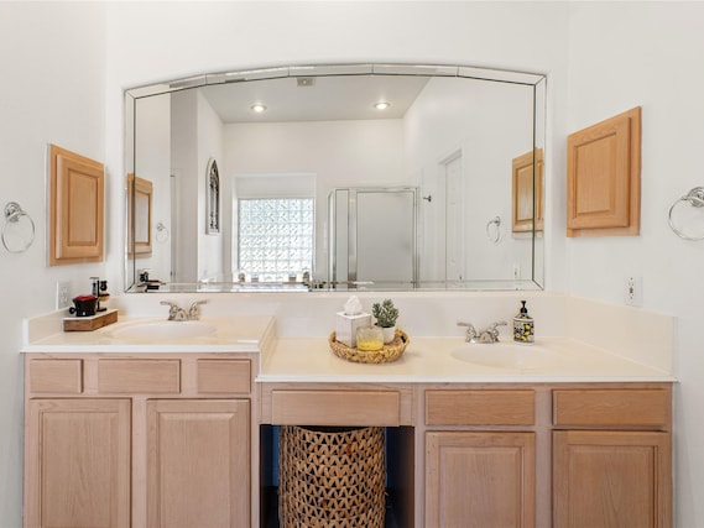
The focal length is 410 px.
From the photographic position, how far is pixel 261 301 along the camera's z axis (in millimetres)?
1932

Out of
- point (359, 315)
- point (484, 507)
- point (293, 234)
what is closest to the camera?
point (484, 507)

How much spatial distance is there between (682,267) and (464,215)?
0.87 m

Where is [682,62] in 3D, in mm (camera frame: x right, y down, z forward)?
(1042, -636, 1241)

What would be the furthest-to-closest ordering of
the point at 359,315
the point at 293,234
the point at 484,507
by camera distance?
the point at 293,234 → the point at 359,315 → the point at 484,507

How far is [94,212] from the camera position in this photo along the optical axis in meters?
1.84

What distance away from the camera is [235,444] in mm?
1420

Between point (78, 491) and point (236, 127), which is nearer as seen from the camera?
point (78, 491)

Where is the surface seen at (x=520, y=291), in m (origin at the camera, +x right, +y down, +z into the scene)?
(0.80, 0.13, 1.89)

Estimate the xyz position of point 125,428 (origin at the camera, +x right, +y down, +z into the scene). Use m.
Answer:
(-0.79, 0.58, 1.45)

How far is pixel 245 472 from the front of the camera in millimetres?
1419

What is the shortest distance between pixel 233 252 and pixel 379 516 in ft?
4.28

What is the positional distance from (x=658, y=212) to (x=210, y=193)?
1.85 metres

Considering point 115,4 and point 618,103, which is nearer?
point 618,103

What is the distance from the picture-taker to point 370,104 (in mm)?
1930

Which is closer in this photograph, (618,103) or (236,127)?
(618,103)

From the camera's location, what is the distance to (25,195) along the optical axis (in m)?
1.49

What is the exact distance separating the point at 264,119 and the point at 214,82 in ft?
0.96

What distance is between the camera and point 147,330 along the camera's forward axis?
6.05ft

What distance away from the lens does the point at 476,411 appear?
1.34 m

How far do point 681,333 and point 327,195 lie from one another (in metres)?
1.47

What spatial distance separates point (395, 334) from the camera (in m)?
1.71

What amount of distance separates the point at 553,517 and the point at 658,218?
3.49 ft
